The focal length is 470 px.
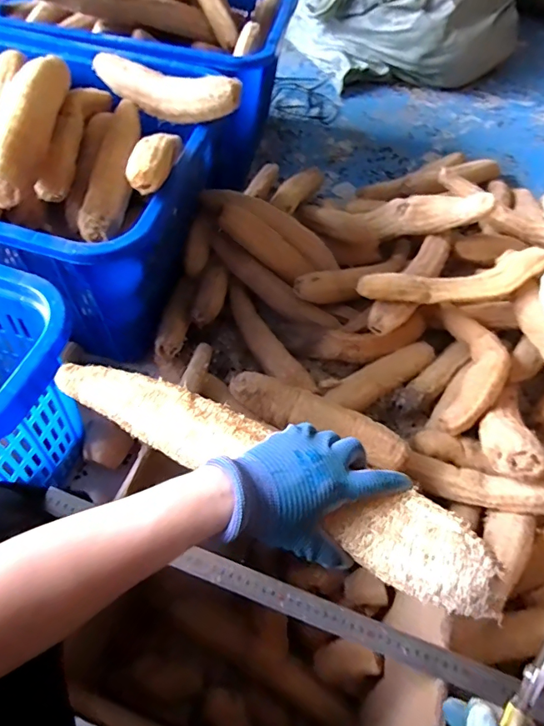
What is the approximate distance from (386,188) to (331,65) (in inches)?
32.83

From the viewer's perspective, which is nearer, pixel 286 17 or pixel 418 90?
pixel 286 17

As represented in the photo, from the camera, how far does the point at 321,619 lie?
1.694 feet

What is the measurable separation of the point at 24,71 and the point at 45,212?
242 millimetres

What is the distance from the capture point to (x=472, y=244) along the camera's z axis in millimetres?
1147

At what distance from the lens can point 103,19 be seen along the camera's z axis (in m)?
1.06

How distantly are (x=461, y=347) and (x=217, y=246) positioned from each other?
0.59m

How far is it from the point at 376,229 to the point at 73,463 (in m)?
0.87

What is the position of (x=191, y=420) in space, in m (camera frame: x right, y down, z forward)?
(-0.079, 0.055, 0.456)

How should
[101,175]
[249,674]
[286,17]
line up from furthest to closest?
[286,17]
[101,175]
[249,674]

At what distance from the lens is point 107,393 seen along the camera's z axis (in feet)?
1.66

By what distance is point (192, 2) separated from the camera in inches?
44.99

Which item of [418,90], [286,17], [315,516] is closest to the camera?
[315,516]

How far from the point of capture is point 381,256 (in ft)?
4.04

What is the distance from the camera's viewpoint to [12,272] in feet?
2.07

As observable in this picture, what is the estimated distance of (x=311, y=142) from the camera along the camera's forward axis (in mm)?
1561

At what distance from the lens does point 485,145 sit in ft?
5.46

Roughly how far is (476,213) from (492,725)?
0.92 meters

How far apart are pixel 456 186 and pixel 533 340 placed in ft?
1.45

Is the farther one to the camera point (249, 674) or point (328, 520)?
point (249, 674)

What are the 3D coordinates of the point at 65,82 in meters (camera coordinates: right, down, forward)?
(-0.371, -0.505, 0.811)

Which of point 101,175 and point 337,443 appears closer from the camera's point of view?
point 337,443

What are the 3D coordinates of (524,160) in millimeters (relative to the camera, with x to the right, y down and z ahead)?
(889, -715, 1647)
